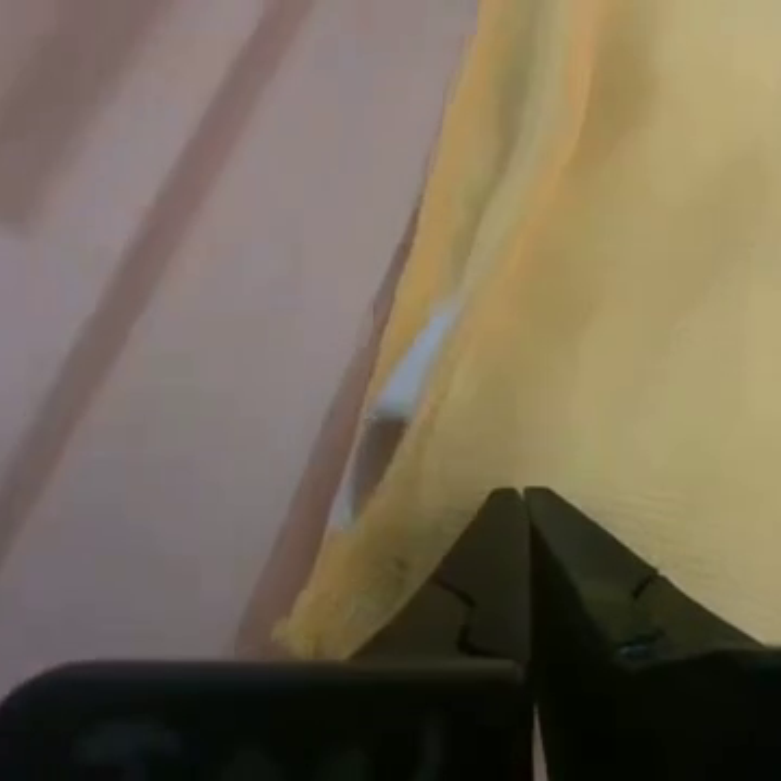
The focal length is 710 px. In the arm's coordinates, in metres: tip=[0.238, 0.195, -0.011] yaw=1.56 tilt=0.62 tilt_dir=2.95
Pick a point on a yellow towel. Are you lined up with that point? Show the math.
Yellow towel: pixel (777, 220)
Going straight down, the gripper lands at: (500, 518)
Gap right in the picture ≈ 0.056 m
Gap up in the picture ≈ 0.059 m
Picture right, in the arm's axes = (cos(yaw), sin(yaw)) = (cos(1.56), sin(1.56)) = (0.011, 1.000)
Picture up, in the arm's axes = (-sin(yaw), cos(yaw)) = (-1.000, 0.011)
Move = gap right · picture right + gap up · picture up = 0.056 · (0.011, 1.000) + 0.059 · (-1.000, 0.011) = (-0.058, 0.057) m
Goal = tip + move = (0.238, 0.195) + (-0.058, 0.057) = (0.180, 0.252) m
Distance to move = √((-0.058)² + 0.057²) = 0.081 m
Lined up (within 0.02 m)? 0.081 ≥ 0.02, so no
